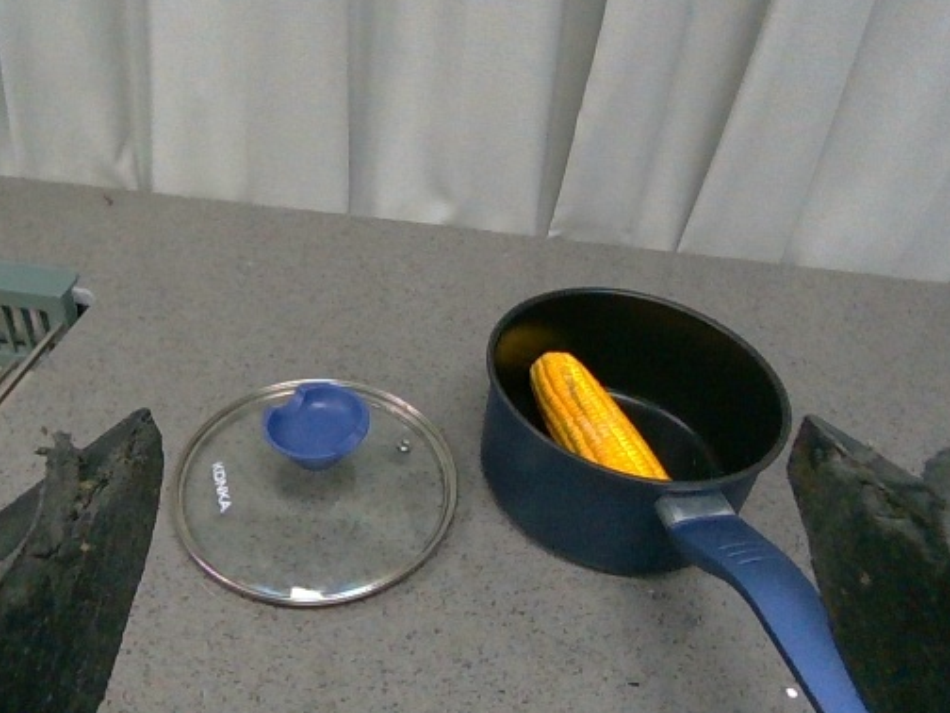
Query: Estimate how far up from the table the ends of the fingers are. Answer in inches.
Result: Around 11.0 inches.
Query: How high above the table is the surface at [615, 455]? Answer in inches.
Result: Around 2.5 inches.
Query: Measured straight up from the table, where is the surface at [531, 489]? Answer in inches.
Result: Around 1.6 inches.
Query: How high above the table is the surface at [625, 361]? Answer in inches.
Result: Around 1.4 inches.
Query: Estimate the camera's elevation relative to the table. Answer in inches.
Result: Around 13.8 inches.
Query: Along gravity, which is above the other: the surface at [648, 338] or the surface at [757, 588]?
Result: The surface at [757, 588].
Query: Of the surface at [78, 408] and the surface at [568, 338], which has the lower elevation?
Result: The surface at [78, 408].
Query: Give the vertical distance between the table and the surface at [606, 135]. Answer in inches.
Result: Around 4.5 inches.
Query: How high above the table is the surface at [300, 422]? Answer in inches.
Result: Around 1.8 inches.
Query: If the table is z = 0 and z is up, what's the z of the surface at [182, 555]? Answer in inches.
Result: Around 0.0 inches.
